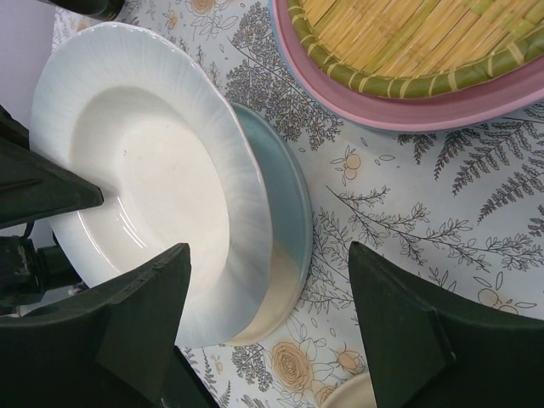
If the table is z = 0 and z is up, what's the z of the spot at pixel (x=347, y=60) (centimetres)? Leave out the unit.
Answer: 3
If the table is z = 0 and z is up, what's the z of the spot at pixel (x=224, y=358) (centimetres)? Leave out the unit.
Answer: 0
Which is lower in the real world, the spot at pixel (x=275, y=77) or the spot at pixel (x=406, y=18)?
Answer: spot at pixel (x=275, y=77)
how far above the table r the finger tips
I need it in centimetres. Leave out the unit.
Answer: 9
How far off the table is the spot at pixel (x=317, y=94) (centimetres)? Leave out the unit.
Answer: 3
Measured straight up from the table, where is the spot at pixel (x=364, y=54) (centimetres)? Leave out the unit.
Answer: 3
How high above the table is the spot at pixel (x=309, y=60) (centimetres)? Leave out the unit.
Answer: 3
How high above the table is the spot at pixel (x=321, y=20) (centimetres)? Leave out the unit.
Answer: 3
